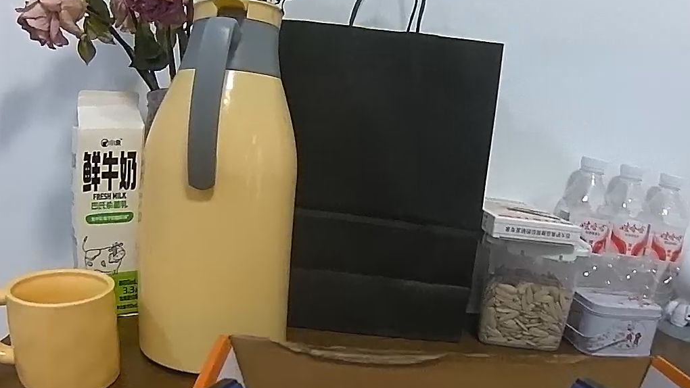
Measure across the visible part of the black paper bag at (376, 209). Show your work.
Real size ≈ 32.6 cm
Endpoints: (365, 334), (393, 30)
Size in the image = √((393 − 365)² + (334 − 30)²) = 305 px
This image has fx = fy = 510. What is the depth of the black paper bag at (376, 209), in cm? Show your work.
Depth = focal length × real size ÷ size in the image = 510 × 32.6 ÷ 305 = 54.5 cm
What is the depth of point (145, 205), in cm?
37.3
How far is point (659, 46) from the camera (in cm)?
61.3
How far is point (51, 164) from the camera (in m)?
0.574
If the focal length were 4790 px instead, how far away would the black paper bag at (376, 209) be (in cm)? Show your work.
Depth = focal length × real size ÷ size in the image = 4790 × 32.6 ÷ 305 = 512.0 cm
